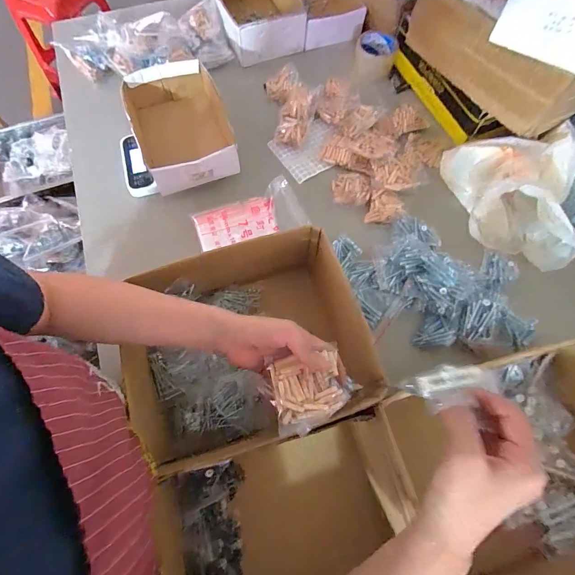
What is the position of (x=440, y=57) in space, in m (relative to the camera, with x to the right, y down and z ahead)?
(0.289, -0.434, 0.651)

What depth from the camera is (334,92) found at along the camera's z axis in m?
0.757

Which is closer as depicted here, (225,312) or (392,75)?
(225,312)

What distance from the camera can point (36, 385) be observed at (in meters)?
0.229

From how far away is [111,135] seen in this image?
27.68 inches

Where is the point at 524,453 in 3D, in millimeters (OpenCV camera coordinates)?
(187, 131, 277)

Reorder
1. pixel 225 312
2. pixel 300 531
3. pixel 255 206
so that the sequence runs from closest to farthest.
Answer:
pixel 225 312
pixel 300 531
pixel 255 206

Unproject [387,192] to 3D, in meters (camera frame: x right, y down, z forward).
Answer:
(0.189, -0.181, 0.652)

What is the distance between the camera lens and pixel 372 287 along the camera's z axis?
588 mm

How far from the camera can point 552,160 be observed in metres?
0.575

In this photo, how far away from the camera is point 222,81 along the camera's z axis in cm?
79.0

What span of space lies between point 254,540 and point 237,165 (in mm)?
610

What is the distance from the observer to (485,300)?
0.547 m

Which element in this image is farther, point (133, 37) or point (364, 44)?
point (364, 44)

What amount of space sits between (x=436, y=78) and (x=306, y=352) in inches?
25.37

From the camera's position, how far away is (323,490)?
0.499 metres

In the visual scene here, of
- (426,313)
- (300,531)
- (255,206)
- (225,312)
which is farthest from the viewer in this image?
(255,206)

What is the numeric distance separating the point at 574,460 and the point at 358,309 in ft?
1.201

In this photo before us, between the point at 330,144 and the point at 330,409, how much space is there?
533 millimetres

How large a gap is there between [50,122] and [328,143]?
2.988ft

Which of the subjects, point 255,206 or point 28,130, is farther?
point 28,130

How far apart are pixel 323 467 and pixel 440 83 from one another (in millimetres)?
746

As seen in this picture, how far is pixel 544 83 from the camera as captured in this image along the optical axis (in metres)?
0.537
